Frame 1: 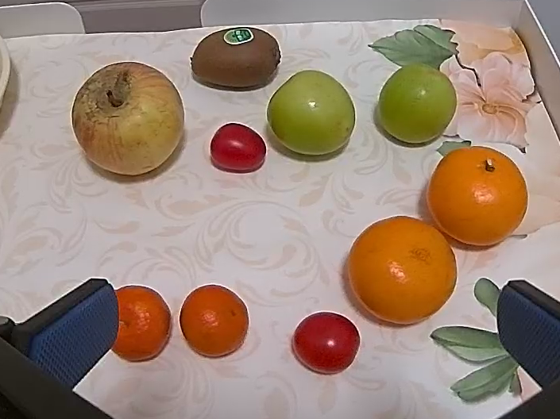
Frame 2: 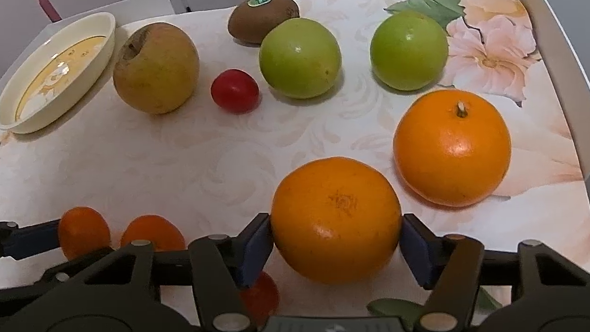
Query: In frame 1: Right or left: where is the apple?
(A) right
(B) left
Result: B
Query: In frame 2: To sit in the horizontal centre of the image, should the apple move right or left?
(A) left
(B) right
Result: A
